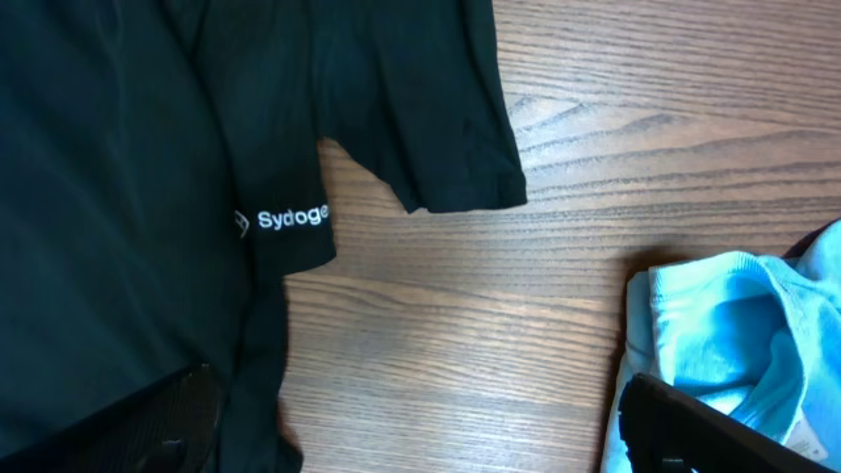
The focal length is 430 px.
Projected onto the approach axis, the distance from the fingertips to the light blue T-shirt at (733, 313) comes to 14 centimetres.
To grasp the light blue T-shirt, the jaws have to slide right.
